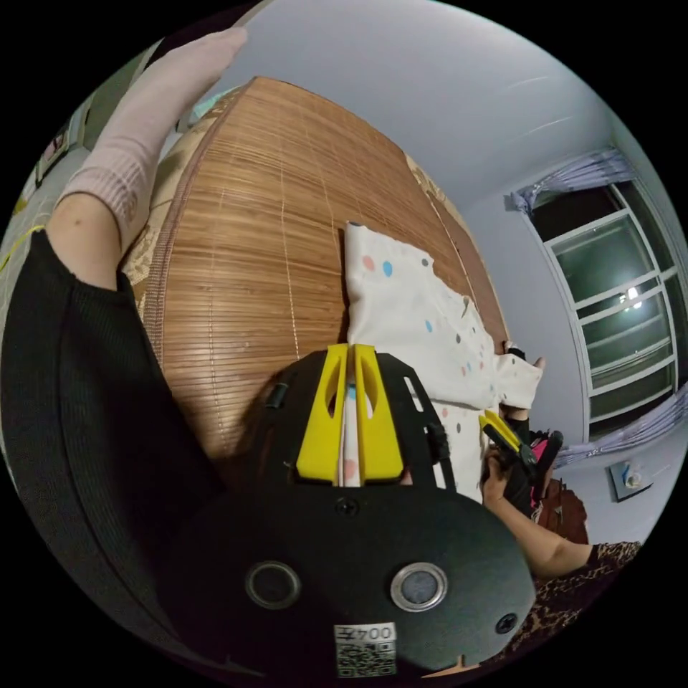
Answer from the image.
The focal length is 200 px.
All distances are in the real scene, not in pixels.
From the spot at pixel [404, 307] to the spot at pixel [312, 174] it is 31 cm.
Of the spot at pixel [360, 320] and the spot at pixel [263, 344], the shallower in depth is the spot at pixel [263, 344].
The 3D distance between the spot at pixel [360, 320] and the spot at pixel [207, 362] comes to 17 cm.
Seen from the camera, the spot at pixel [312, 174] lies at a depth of 29 cm.
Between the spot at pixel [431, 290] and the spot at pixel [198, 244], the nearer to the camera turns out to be the spot at pixel [198, 244].
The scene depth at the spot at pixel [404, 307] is 33 cm.
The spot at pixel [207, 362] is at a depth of 15 cm.
